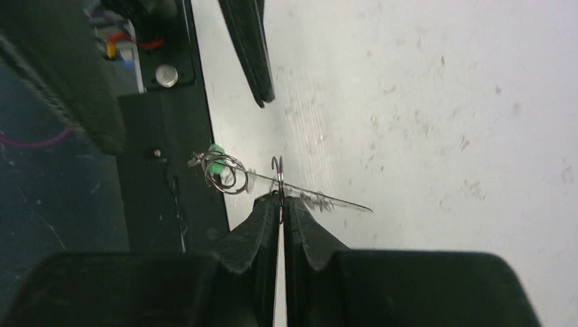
the spot at 21,148 further than 17 cm from cam

Yes

Taking depth into account, what's the distance between the spot at 311,16 and the spot at 361,203, in centimeters? Use a full sentence.

The spot at 311,16 and the spot at 361,203 are 27.8 cm apart.

camera-to-spot at 361,203 minus camera-to-spot at 23,72, in centimeters? Use a full sentence.

Relative to the spot at 23,72, the spot at 361,203 is further back by 33.8 cm.

Does the spot at 311,16 lie farther from the camera than the spot at 92,47?

Yes

How far away does the spot at 63,218 sit from the point where this was shot, in centimeters? Use a full sentence.

Along the camera's viewing axis, the spot at 63,218 is 39.0 cm out.

What's the camera's distance to the spot at 311,125, in centimeters? Use a full sentence.

Judging by eye, the spot at 311,125 is 41.4 cm from the camera.

